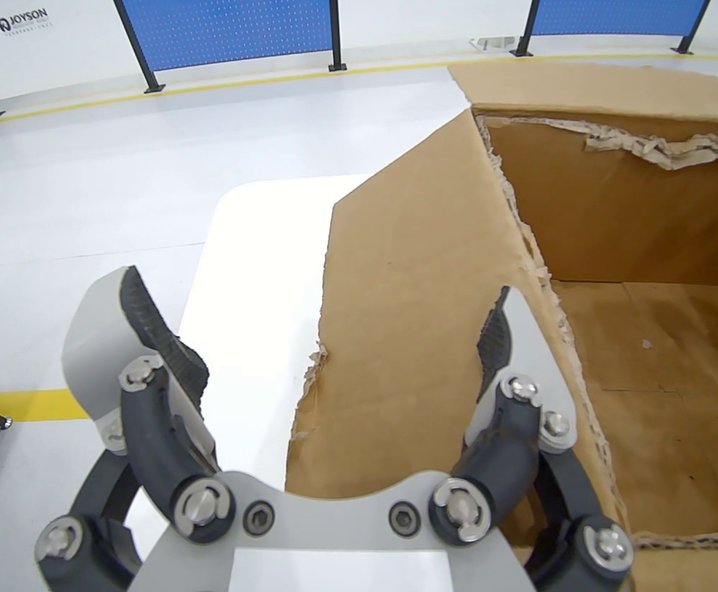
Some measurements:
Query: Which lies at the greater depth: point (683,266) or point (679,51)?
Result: Farther: point (679,51)
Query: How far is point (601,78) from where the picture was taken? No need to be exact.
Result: Looks like 26 centimetres.
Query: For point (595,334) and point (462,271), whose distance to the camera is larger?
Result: Point (595,334), I'd say.
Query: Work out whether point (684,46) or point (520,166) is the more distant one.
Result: Point (684,46) is farther.
